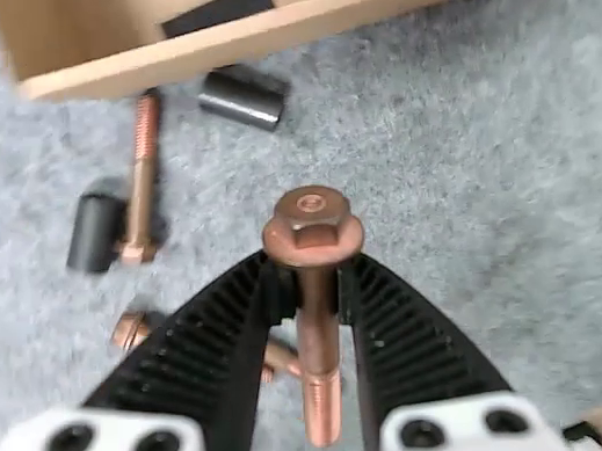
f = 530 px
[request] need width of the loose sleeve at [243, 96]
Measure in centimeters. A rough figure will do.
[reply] 4
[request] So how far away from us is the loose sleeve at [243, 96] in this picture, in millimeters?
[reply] 225
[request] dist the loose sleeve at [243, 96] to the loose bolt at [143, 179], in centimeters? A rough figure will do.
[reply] 6
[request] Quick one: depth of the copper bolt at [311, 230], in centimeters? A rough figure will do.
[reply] 11
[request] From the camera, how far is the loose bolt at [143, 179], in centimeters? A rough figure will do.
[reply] 23
